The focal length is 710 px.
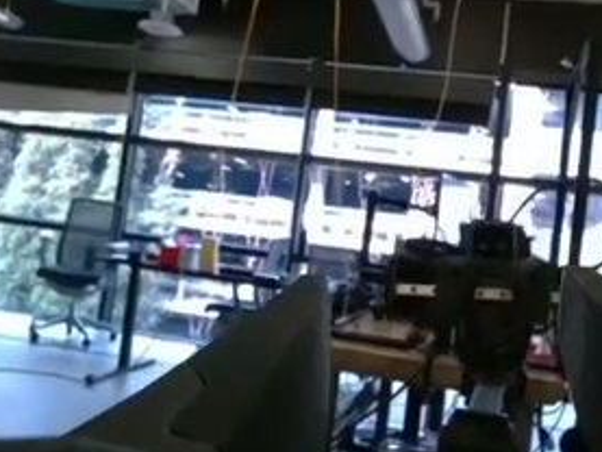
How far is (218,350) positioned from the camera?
0.080 metres

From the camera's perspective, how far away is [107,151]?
5.315 meters

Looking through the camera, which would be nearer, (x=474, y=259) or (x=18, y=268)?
(x=474, y=259)

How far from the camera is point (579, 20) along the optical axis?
4.596 meters

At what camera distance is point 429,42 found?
4829mm

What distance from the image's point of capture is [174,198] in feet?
17.057

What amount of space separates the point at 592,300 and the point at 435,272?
1.812 ft

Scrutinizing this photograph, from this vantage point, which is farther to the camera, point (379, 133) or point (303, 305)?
point (379, 133)

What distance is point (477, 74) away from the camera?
4.742m

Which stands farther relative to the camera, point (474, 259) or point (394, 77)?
point (394, 77)

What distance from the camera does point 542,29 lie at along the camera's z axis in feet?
15.263

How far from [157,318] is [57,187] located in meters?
1.260

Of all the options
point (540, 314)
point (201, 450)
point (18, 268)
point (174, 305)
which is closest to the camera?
point (201, 450)

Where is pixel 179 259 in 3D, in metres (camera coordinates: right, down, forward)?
(-0.804, 0.220, 4.894)

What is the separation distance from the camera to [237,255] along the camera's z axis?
5.086 metres

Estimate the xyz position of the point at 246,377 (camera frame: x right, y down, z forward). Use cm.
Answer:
(-0.5, 1.5, 7.3)

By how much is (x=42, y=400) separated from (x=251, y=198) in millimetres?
1839

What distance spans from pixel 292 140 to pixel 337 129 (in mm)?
337

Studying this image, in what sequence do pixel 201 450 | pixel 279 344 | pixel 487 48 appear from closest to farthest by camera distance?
pixel 201 450
pixel 279 344
pixel 487 48

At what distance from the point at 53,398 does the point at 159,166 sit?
177.7 centimetres

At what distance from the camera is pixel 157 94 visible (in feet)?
17.280

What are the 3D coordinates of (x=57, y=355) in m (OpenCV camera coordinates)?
(-1.628, 0.866, 5.025)

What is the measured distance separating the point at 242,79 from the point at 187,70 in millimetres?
420
